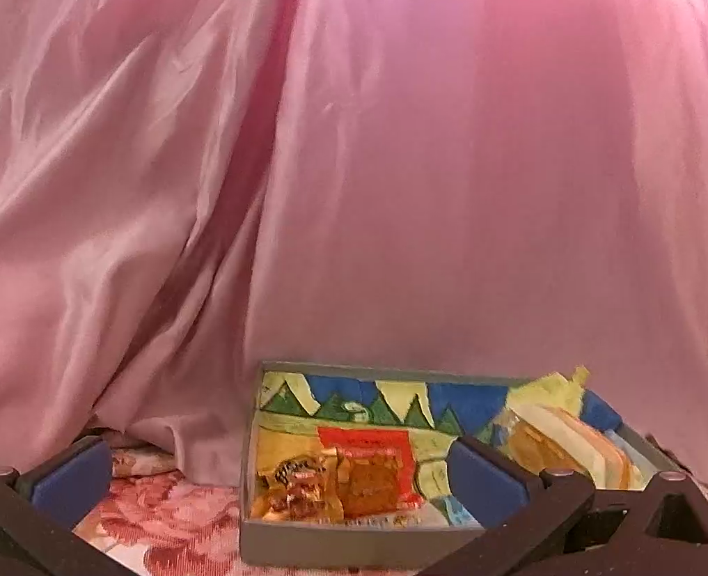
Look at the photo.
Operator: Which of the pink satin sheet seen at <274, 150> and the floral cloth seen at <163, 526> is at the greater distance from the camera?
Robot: the pink satin sheet
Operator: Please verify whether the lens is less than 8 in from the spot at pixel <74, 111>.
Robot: no
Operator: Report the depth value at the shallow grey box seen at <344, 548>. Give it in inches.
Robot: 11 in
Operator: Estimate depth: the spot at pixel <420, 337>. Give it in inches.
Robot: 21 in
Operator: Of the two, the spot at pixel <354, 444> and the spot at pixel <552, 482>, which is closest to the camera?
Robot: the spot at pixel <552, 482>
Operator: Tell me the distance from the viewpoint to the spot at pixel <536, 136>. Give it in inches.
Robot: 20 in
